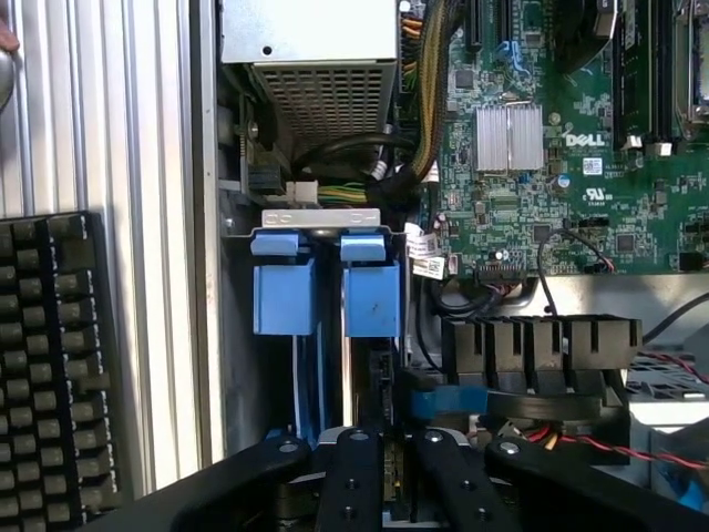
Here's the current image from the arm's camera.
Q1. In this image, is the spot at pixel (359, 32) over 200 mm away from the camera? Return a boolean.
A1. false

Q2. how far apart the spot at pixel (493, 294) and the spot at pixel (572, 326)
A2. Around 7.0 cm.

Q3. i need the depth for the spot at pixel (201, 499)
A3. Close to 8.3 cm.

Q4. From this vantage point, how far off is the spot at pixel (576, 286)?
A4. Maybe 31.2 cm.

